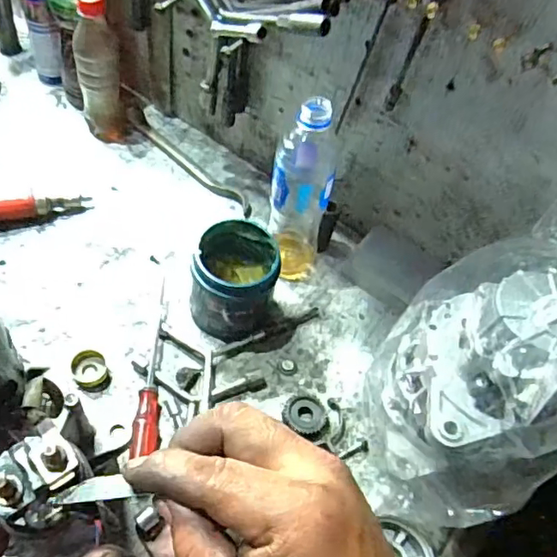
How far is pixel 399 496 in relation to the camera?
560mm

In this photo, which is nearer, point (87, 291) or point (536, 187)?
point (536, 187)

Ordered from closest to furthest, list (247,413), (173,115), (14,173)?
(247,413), (14,173), (173,115)

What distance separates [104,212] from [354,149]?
0.310 m

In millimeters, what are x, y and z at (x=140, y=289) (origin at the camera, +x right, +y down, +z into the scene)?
(-161, 13, 657)

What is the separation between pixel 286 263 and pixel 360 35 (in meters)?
0.264

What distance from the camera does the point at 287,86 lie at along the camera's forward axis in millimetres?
672

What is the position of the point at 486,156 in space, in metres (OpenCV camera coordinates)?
(0.190, -0.112, 0.582)

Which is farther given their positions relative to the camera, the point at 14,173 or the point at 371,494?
the point at 14,173

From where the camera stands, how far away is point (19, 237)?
0.673m

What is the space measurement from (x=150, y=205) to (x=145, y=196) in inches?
0.63

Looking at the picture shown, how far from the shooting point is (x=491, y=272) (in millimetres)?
492

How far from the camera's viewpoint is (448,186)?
2.066 ft

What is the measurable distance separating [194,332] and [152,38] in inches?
15.24

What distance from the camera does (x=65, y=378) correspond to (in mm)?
576

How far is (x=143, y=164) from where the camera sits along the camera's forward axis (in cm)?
76.8

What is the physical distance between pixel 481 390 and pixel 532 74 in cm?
25.5

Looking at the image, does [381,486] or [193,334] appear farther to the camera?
[193,334]

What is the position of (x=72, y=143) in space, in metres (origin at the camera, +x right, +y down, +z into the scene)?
(-0.285, -0.186, 0.773)

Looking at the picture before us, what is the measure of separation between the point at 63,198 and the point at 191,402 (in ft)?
1.006

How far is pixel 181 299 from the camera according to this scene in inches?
25.76

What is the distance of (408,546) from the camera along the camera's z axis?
0.540 m

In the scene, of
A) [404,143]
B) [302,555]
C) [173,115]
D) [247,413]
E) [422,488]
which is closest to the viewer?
[302,555]
